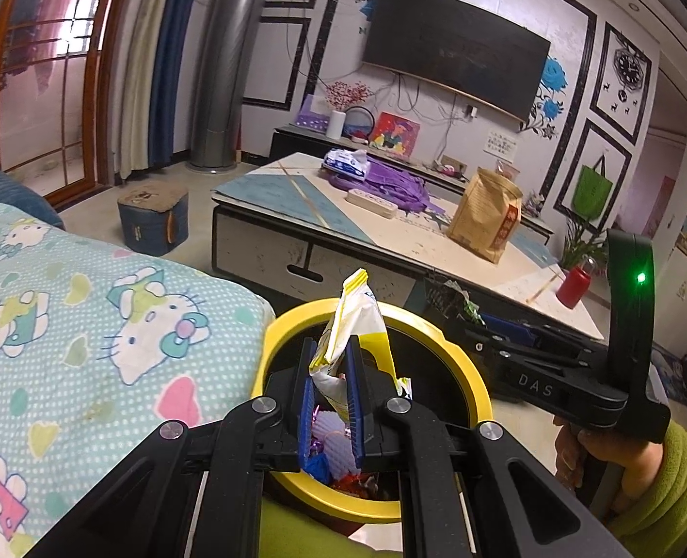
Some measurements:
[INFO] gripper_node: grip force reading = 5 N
Can you estimate how far the crumpled yellow-and-white wrapper at 354,324 is from the surface at 489,300?
Roughly 706 millimetres.

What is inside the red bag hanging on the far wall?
The hanging bag is green, not red, and its contents aren't visible.

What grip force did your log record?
5 N

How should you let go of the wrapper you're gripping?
Open your jaws over the bin.

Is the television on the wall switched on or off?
The television looks switched off, as its screen is dark.

